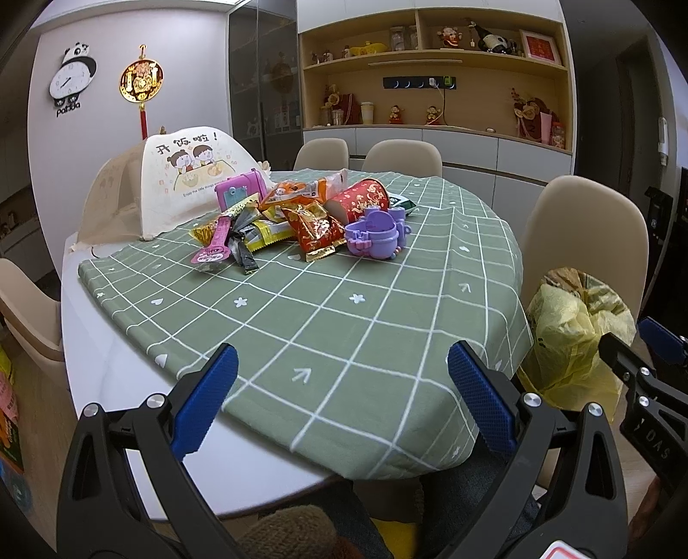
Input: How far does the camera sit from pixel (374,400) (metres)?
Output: 0.148 m.
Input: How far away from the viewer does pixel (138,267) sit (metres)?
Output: 0.319 m.
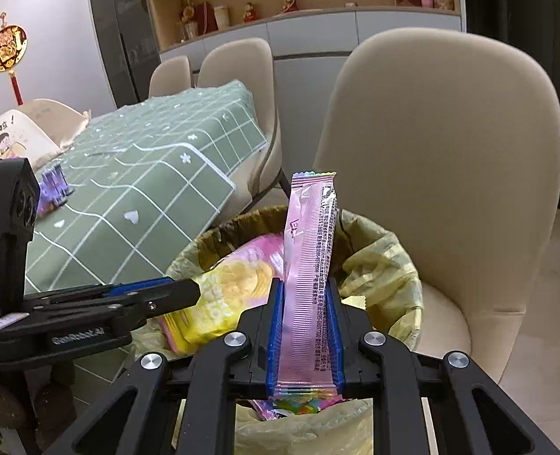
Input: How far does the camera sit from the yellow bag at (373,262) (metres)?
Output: 0.230 m.
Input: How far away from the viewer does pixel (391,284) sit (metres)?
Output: 0.200 m.
